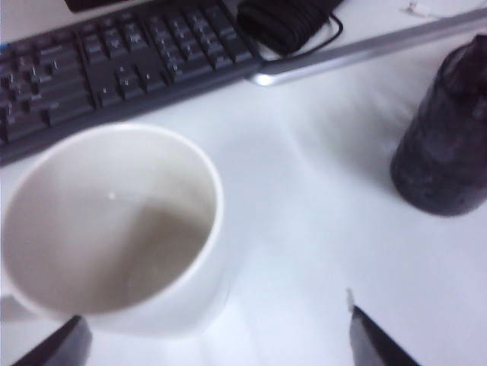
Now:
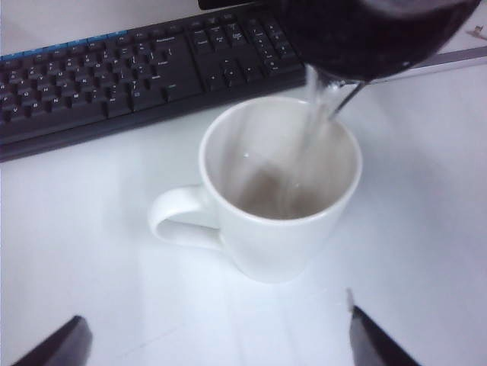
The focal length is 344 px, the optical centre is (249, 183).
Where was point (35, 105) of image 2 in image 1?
out of view
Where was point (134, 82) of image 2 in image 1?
[10, 106]
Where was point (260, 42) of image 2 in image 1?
[162, 43]
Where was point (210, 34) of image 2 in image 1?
[105, 39]
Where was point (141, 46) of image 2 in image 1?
[22, 60]
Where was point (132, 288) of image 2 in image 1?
out of view
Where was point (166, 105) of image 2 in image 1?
[48, 130]
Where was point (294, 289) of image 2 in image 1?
[207, 345]
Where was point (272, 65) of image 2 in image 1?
[176, 69]
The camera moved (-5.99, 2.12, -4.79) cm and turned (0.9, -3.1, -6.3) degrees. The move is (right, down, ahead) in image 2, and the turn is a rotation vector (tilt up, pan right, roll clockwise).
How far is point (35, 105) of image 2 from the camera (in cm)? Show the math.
In image 1: out of view, so can't triangulate
Depth ≈ 33.8 cm
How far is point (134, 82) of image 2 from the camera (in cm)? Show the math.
In image 1: (10, 106)
Lens distortion: small
Without the rotation = (10, 106) rotated by (-0.9, 3.1, 6.3) degrees = (47, 90)
Disparity in x = 47 − 134 = -87 px
Pixels from centre = 47 − 249 = -202 px
Depth = (focal length × move right − pixels from centre × move ahead) ÷ disparity = (344 × (-5.99) − (-202) × (-4.79)) ÷ (-87) = (-2060.56 − 967.58) ÷ (-87) = -3028.14 ÷ (-87) = 34.8 cm
